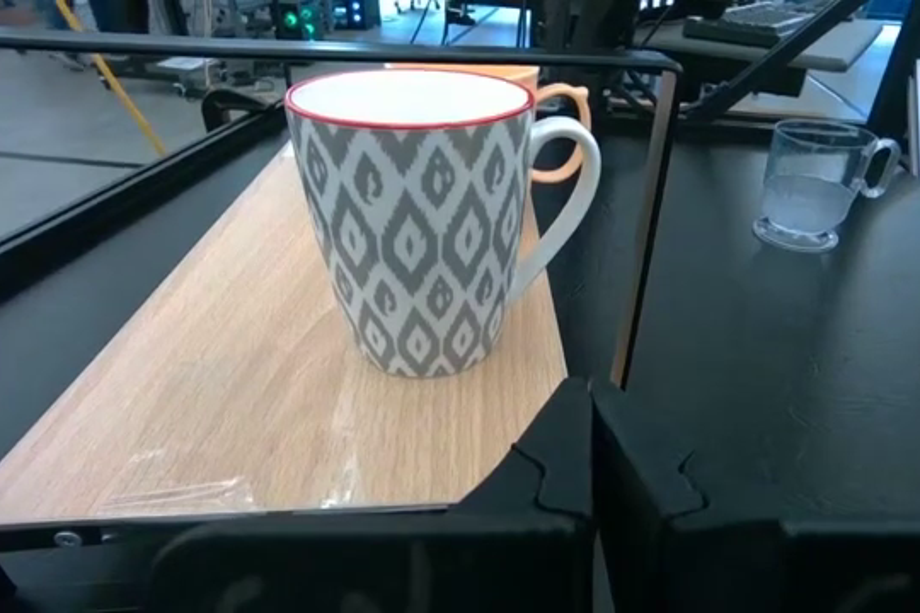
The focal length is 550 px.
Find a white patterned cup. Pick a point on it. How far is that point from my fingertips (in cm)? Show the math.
Where the fingertips would meet: at (588, 408), depth ≈ 11.0 cm
White patterned cup: at (418, 142), depth ≈ 16.4 cm
Ahead = object depth - fingertip depth = 16.4 - 11.0 = 5.4 cm
Right of the fingertips ≈ -4.6 cm
Down from the fingertips ≈ -7.0 cm
Distance = sqrt(ahead^2 + right^2 + down^2) = sqrt(5.4^2 + (-4.6)^2 + (-7.0)^2) = 10.0 cm
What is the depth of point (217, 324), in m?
0.257
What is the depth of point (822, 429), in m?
0.278
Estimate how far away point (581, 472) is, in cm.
6.8
